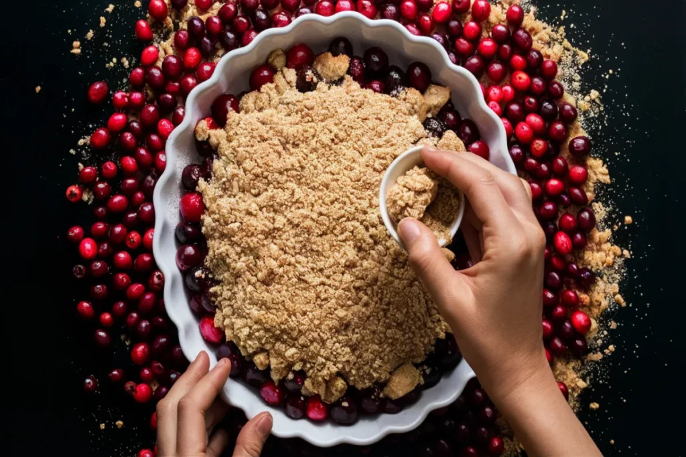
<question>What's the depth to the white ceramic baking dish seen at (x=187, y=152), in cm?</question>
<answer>About 61.2 centimeters</answer>
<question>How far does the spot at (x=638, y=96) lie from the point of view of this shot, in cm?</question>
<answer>About 66.9 centimeters</answer>
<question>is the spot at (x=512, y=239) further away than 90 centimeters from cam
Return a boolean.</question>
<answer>False</answer>
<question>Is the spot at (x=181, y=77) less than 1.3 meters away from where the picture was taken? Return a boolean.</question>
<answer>True</answer>
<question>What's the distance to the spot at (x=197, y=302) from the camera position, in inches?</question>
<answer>About 23.6 inches</answer>
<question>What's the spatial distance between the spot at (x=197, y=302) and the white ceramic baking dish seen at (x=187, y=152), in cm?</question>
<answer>About 10.1 centimeters</answer>
